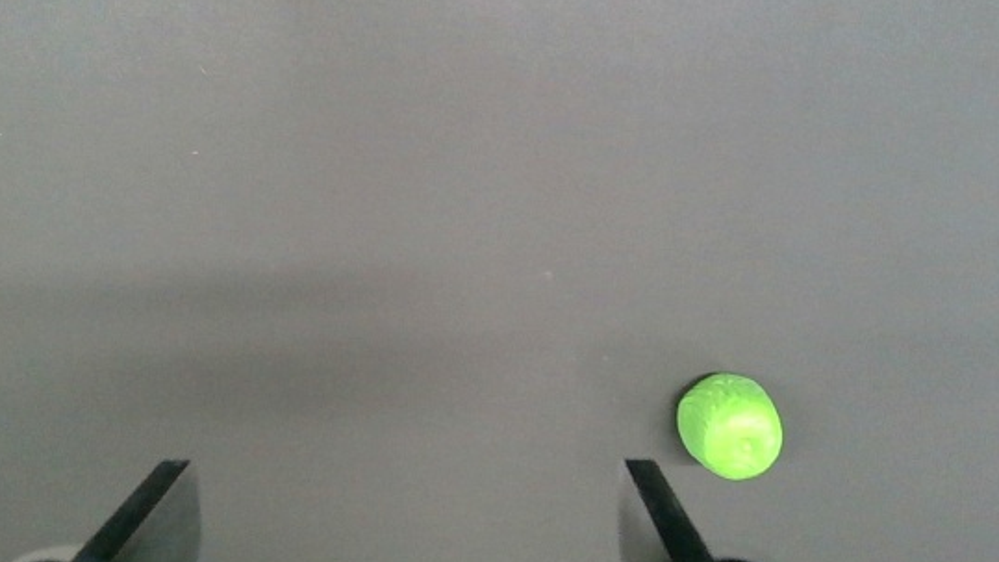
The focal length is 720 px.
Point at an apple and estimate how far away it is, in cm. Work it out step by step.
Location: (731, 427)
Opposite edges: (696, 460), (764, 392)
Size in pixels = √((764 − 696)² + (460 − 392)²) = 96 px
Actual size ≈ 7.4 cm
Depth = focal length × actual size / size in pixels = 720 × 7.4 / 96 = 55.5 cm
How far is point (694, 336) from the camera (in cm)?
58.6
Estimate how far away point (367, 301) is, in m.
0.581
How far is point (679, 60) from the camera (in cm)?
54.0
